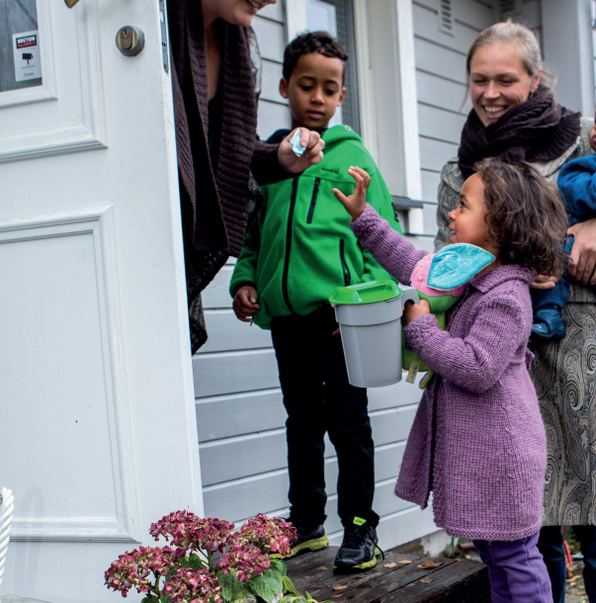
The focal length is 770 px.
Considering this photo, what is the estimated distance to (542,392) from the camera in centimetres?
210

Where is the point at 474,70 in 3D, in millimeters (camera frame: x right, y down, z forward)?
(504, -657, 2157)

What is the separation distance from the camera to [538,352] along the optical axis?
211cm

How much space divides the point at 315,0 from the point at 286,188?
1764 millimetres

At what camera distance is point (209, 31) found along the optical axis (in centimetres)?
205

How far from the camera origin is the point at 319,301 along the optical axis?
218cm

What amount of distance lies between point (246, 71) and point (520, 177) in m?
0.78

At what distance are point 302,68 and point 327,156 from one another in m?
0.31

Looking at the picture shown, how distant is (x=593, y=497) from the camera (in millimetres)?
2014

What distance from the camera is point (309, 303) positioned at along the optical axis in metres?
2.19

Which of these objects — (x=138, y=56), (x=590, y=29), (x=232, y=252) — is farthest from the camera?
(x=590, y=29)

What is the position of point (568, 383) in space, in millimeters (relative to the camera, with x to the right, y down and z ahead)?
(722, 217, 2052)

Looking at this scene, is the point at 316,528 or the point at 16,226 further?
the point at 316,528

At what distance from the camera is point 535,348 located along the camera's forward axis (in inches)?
83.2

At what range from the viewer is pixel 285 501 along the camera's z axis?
313 centimetres

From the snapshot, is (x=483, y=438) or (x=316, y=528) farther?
(x=316, y=528)

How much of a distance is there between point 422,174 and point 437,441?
2.40m

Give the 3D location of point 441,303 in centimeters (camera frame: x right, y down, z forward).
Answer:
(34, 1, 185)

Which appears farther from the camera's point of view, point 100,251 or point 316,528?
point 316,528

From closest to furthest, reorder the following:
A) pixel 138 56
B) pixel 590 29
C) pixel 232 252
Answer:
1. pixel 138 56
2. pixel 232 252
3. pixel 590 29

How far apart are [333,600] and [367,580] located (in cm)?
17

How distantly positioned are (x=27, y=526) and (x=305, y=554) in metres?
0.90

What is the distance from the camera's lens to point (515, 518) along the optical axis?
1.71 metres
